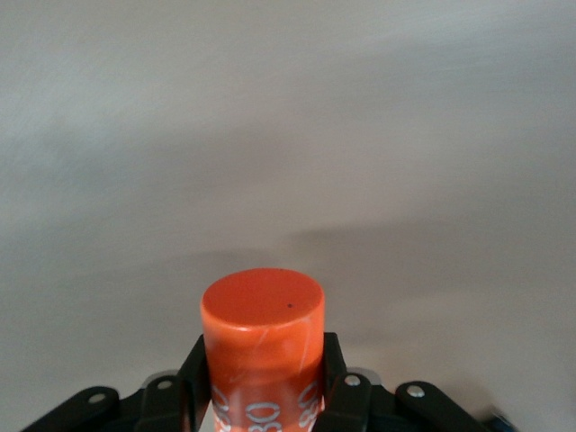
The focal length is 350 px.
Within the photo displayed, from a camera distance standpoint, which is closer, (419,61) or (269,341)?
(269,341)

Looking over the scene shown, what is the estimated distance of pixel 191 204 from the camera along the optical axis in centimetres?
18.4

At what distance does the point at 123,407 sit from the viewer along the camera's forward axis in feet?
0.36

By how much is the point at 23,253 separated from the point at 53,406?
0.11 metres

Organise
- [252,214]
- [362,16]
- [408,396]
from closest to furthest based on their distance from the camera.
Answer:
1. [408,396]
2. [362,16]
3. [252,214]

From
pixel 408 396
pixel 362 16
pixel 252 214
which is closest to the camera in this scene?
pixel 408 396

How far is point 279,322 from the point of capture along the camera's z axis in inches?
4.37

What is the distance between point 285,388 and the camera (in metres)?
0.12

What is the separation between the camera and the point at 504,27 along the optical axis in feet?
0.52

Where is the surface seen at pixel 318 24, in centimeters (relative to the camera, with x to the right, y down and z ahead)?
(1.2, -8.8, 15.6)

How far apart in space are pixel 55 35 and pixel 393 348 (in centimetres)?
24.4

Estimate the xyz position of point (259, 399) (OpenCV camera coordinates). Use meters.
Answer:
(-0.010, 0.060, 0.116)

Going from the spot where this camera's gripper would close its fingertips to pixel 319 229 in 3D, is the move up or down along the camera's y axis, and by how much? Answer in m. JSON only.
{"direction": "up", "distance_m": 0.057}

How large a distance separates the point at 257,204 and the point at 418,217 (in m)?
0.09

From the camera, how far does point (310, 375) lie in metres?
0.12

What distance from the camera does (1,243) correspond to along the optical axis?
19.0cm

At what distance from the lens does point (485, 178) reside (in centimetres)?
18.1

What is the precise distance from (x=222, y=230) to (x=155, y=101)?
0.07 metres

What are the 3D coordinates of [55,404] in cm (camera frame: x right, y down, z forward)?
(-15.6, 12.2, 22.9)

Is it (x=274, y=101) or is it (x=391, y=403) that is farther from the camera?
(x=274, y=101)

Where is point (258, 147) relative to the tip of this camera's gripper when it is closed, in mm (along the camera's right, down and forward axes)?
(-6, -99, 10)

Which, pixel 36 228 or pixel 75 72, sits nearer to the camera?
pixel 75 72

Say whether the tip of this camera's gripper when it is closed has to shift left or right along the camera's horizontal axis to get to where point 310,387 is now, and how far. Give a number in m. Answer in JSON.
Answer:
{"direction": "right", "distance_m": 0.018}

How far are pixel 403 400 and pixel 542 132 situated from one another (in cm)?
15.1

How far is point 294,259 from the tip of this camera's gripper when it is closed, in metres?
0.05

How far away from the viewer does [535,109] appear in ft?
0.56

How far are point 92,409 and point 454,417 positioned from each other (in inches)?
4.06
